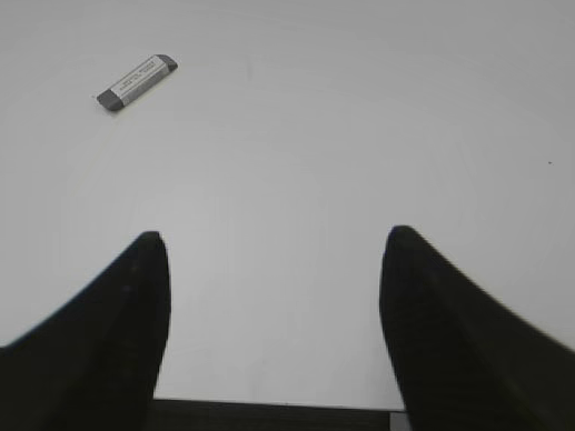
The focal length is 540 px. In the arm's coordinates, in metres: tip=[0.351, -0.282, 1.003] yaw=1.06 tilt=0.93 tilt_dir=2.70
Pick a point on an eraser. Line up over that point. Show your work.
Eraser: at (136, 83)
Where the gripper would land: (311, 387)
Offset right in the image ≈ -0.120 m
Offset up in the image ≈ 0.211 m
Image right, in the arm's axes = (cos(yaw), sin(yaw)) = (cos(1.06), sin(1.06)) = (0.489, 0.872)
Image up, in the arm's axes = (-sin(yaw), cos(yaw)) = (-0.872, 0.489)
Move = offset right × image right + offset up × image up = -0.120 × (0.489, 0.872) + 0.211 × (-0.872, 0.489) = (-0.243, -0.001) m
Target = tip + move = (0.351, -0.282) + (-0.243, -0.001) = (0.108, -0.283) m
Distance to move = √((-0.243)² + (-0.001)²) = 0.243 m
Lined up before moving (within 0.02 m)? 0.243 ≥ 0.02, so no
